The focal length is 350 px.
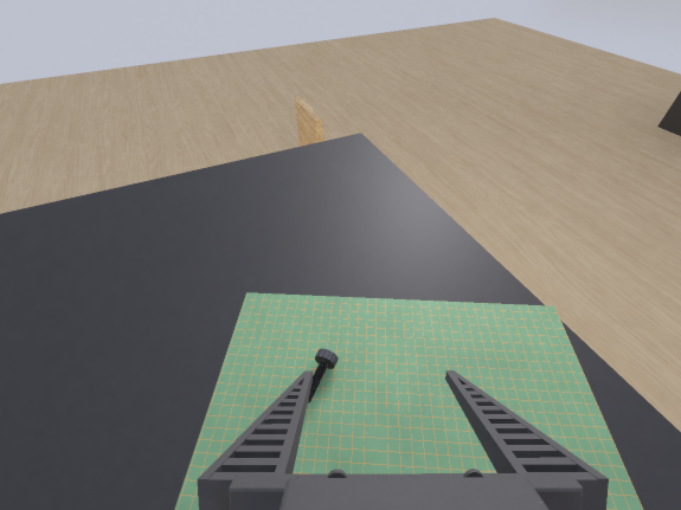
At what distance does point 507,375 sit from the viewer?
295 mm

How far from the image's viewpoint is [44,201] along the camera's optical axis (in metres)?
2.07

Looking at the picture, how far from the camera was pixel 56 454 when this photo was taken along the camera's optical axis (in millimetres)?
262

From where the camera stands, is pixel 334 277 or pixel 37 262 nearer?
pixel 334 277

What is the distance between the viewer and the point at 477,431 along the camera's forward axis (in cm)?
12.2

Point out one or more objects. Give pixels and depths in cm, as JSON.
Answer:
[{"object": "bolt", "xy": [323, 363], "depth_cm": 29.3}]

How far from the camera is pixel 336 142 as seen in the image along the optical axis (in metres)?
0.59

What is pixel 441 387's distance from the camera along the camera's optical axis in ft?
0.95

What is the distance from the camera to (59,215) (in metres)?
0.47

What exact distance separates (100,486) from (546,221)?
208.0cm

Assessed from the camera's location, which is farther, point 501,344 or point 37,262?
point 37,262

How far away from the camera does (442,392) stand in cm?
28.6

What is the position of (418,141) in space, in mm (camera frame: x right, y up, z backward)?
(572, 819, -2500)

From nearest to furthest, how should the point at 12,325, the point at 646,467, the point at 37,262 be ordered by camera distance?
the point at 646,467 → the point at 12,325 → the point at 37,262

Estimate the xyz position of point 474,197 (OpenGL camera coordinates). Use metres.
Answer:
(0.789, 0.340, -2.017)

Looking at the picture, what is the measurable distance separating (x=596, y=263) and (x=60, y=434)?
6.493 feet

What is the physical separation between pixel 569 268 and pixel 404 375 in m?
1.67

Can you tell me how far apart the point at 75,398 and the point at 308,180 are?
14.26 inches
